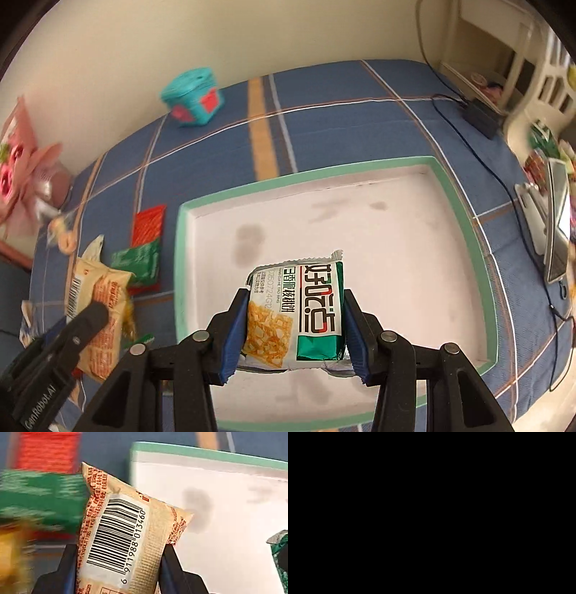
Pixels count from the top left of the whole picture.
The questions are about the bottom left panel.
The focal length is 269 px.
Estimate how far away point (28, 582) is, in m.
0.184
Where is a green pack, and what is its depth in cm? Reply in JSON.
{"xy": [39, 498], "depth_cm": 19.6}
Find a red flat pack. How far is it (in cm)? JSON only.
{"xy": [48, 445], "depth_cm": 25.1}
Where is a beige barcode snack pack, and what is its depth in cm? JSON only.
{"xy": [122, 563], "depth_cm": 10.6}
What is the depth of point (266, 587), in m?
0.228
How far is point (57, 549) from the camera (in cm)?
21.7
